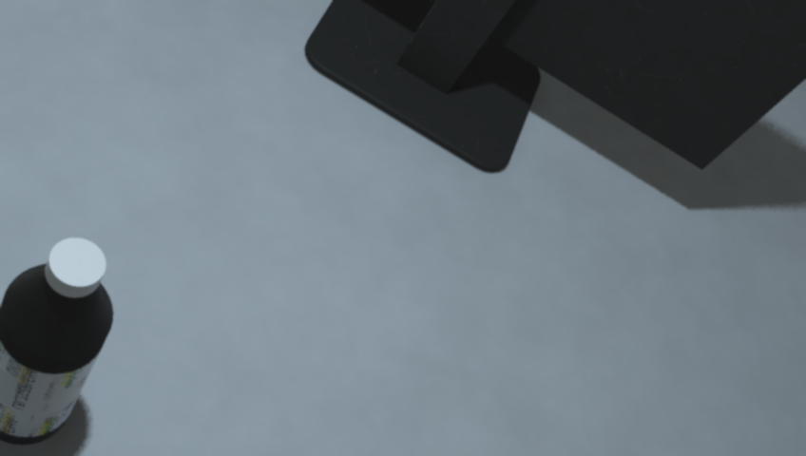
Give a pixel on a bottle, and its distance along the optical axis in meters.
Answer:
(50,339), 0.614 meters

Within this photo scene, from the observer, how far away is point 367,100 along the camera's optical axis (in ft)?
3.32

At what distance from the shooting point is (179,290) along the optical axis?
83.3cm

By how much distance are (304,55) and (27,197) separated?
0.991 feet

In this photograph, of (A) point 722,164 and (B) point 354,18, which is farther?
(A) point 722,164

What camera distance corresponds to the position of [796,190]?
1.22m

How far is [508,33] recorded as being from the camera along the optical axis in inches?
39.69

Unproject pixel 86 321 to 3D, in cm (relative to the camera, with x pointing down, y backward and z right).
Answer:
(5.2, -61.8, -17.8)

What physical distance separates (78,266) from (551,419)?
0.46 metres

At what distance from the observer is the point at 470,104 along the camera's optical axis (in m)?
1.06

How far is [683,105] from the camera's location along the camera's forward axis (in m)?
1.00

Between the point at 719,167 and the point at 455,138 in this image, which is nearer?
the point at 455,138

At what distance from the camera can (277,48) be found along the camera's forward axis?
1.00m

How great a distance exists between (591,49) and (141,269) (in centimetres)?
44.4

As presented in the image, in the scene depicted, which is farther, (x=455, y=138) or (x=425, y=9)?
(x=425, y=9)

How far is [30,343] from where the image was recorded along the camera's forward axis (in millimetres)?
616

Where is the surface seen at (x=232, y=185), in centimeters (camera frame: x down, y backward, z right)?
(-3.5, -90.4, -14.0)

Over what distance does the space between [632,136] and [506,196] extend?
0.653 ft
